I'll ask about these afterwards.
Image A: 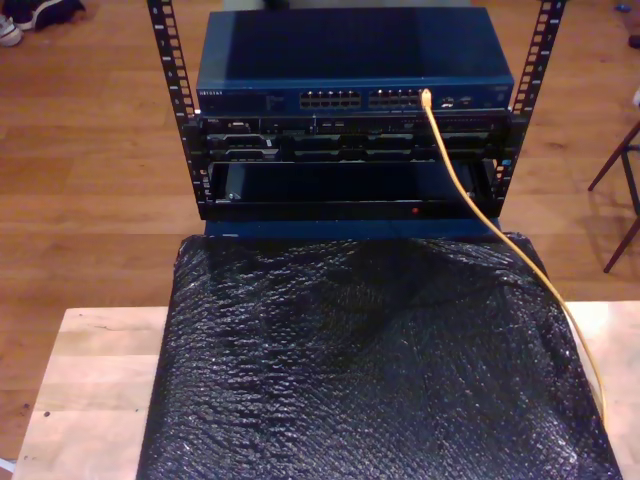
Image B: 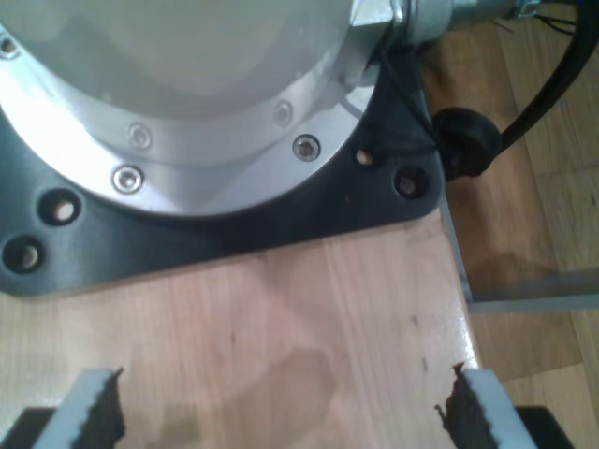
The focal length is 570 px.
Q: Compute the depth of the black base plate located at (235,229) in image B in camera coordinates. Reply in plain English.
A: The distance between the lens and the black base plate located at (235,229) in image B is 17 cm.
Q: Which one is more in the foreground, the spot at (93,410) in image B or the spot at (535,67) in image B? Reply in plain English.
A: From the camera's viewpoint, the closer of the spot at (93,410) in image B and the spot at (535,67) in image B is the spot at (93,410) in image B.
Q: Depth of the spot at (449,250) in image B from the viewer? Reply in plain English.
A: The photo places the spot at (449,250) in image B at a depth of 19 cm.
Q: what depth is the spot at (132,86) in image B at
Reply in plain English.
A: The spot at (132,86) in image B has a depth from the camera of 9 cm.
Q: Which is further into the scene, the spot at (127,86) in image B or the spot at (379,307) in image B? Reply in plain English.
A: Out of the spot at (127,86) in image B and the spot at (379,307) in image B, the one further from the camera is the spot at (379,307) in image B.
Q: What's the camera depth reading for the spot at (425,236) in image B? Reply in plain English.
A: The spot at (425,236) in image B has a depth from the camera of 19 cm.
